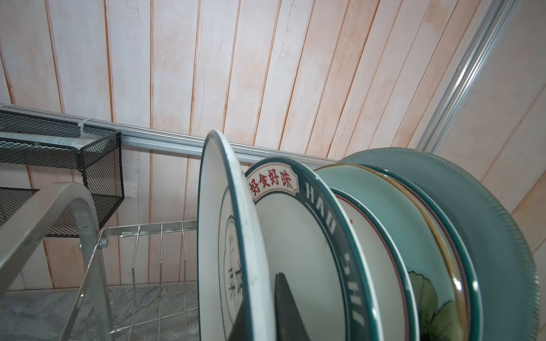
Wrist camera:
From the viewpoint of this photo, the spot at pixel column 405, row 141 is 55.2cm away.
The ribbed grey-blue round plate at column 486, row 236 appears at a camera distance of 13.6cm.
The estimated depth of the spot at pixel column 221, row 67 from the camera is 38.3cm.
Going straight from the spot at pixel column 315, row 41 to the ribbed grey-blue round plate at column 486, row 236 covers 41.1cm.
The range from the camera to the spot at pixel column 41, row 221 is 10.4cm.
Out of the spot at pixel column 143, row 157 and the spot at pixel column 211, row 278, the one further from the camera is the spot at pixel column 143, row 157.
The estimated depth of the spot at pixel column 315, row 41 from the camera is 40.5cm.
